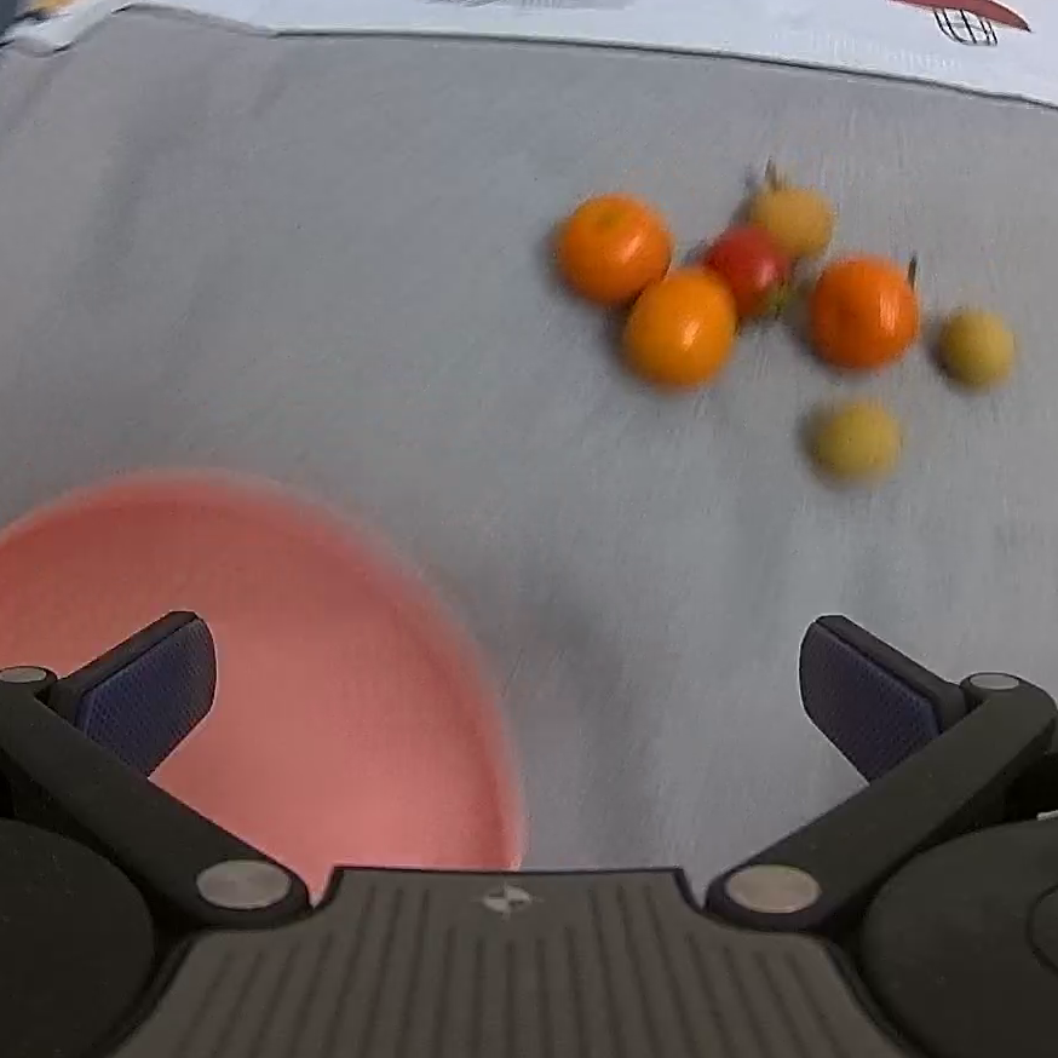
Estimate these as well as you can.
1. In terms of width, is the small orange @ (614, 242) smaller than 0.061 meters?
yep
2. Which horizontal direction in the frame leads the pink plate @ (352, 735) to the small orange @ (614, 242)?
right
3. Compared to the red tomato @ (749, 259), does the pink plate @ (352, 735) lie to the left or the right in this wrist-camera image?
left
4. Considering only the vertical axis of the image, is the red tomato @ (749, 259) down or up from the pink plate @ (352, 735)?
up
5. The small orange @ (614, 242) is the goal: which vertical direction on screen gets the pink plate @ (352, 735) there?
up
